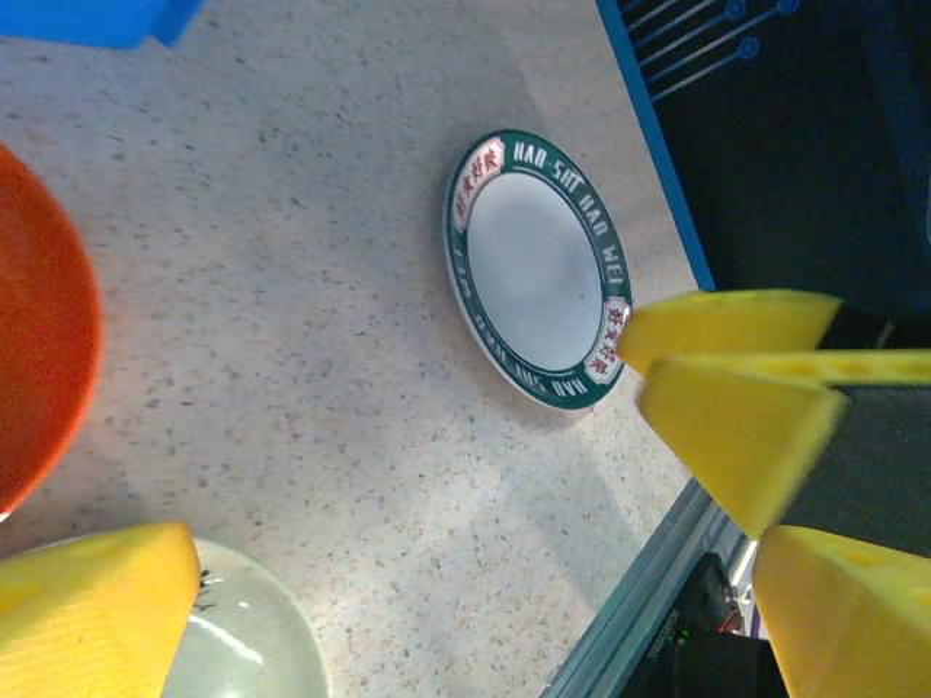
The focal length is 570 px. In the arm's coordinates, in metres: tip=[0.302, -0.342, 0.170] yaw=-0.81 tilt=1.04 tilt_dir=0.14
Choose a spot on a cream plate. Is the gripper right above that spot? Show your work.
Cream plate: at (255, 633)
Spot straight below the gripper: (167, 537)
Error right in the image ≈ 0.036 m
Error up in the image ≈ -0.035 m
Image right, in the arm's axes = (cos(yaw), sin(yaw)) = (cos(-0.81), sin(-0.81)) = (0.689, -0.724)
Image up, in the arm's axes = (-sin(yaw), cos(yaw)) = (0.724, 0.689)
Move = error right · image right + error up · image up = 0.036 · (0.689, -0.724) + (-0.035) · (0.724, 0.689) = (-0.001, -0.050) m
Target = tip + move = (0.302, -0.342) + (-0.001, -0.050) = (0.301, -0.392) m
Length of the move = √((-0.001)² + (-0.050)²) = 0.050 m
Lined up (within 0.02 m)? 0.050 ≥ 0.02, so no
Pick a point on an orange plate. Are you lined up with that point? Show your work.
Orange plate: at (37, 335)
Spot straight below the gripper: (167, 537)
Error right in the image ≈ -0.052 m
Error up in the image ≈ 0.062 m
Image right, in the arm's axes = (cos(yaw), sin(yaw)) = (cos(-0.81), sin(-0.81)) = (0.689, -0.724)
Image up, in the arm's axes = (-sin(yaw), cos(yaw)) = (0.724, 0.689)
Move = error right · image right + error up · image up = -0.052 · (0.689, -0.724) + 0.062 · (0.724, 0.689) = (0.009, 0.080) m
Target = tip + move = (0.302, -0.342) + (0.009, 0.080) = (0.311, -0.262) m
Length of the move = √(0.009² + 0.080²) = 0.081 m
Lined up (within 0.02 m)? 0.081 ≥ 0.02, so no
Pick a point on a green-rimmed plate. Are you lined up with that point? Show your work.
Green-rimmed plate: at (536, 269)
Spot straight below the gripper: (167, 537)
Error right in the image ≈ 0.202 m
Error up in the image ≈ 0.168 m
Image right, in the arm's axes = (cos(yaw), sin(yaw)) = (cos(-0.81), sin(-0.81)) = (0.689, -0.724)
Image up, in the arm's axes = (-sin(yaw), cos(yaw)) = (0.724, 0.689)
Move = error right · image right + error up · image up = 0.202 · (0.689, -0.724) + 0.168 · (0.724, 0.689) = (0.261, -0.030) m
Target = tip + move = (0.302, -0.342) + (0.261, -0.030) = (0.563, -0.372) m
Length of the move = √(0.261² + (-0.030)²) = 0.263 m
Lined up (within 0.02 m)? 0.263 ≥ 0.02, so no
